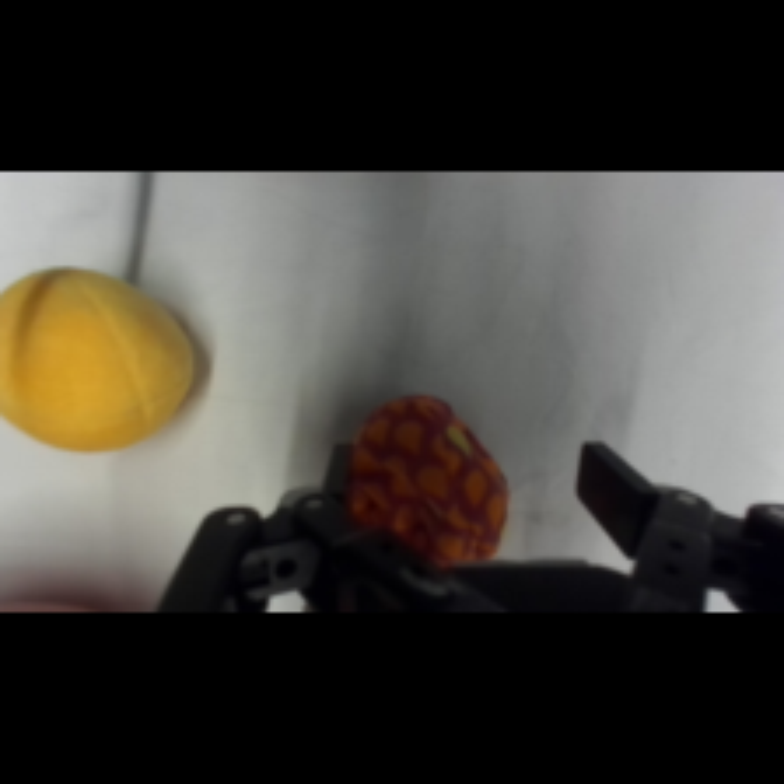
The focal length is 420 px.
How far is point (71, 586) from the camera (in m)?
0.189
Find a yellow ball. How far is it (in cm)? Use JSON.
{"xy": [92, 358], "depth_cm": 13.6}
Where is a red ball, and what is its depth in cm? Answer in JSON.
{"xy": [425, 481], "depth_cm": 14.8}
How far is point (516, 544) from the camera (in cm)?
20.0
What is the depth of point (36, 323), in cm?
13.3
